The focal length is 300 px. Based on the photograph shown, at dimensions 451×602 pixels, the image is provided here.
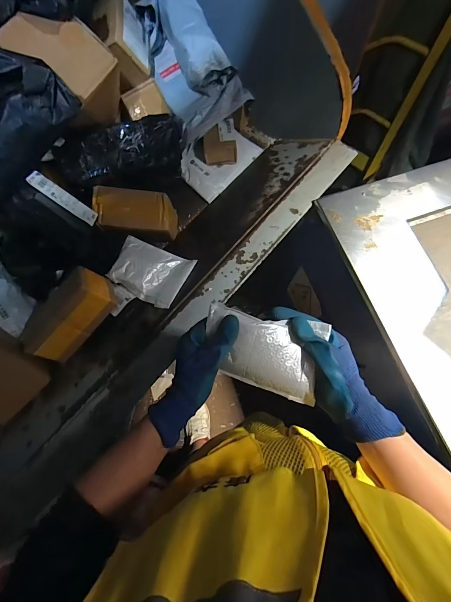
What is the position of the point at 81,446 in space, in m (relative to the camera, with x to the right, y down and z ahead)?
(-0.245, 0.245, 0.521)

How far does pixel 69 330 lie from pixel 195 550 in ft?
1.507

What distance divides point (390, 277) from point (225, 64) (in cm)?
54.0

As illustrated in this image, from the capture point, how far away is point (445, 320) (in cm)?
58.9

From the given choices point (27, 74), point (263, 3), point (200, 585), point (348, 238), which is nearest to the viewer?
point (200, 585)

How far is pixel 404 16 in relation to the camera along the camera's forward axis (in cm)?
105.4

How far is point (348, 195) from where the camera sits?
63.6cm

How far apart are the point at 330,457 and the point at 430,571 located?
17.3 cm

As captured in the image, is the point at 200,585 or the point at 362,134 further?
the point at 362,134

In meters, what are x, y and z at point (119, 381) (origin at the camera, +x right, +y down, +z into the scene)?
(-0.187, 0.139, 0.533)

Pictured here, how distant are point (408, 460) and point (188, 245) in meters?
0.581

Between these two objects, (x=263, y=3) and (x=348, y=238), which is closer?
(x=348, y=238)

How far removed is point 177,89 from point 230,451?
74.1cm

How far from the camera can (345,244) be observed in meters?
0.602

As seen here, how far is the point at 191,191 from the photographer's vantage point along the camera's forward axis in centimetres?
75.8

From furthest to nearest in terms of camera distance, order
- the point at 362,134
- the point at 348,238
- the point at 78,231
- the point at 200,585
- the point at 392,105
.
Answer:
the point at 362,134
the point at 392,105
the point at 348,238
the point at 78,231
the point at 200,585

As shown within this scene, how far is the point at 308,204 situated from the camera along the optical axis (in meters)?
0.644

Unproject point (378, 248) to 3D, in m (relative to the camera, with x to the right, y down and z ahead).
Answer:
(0.305, -0.106, 0.601)

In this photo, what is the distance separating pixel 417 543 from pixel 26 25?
801 millimetres

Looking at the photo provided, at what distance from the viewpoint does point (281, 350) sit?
0.406 m

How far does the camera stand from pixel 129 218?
640 mm

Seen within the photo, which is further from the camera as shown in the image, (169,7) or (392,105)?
(392,105)

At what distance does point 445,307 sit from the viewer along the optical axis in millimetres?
603
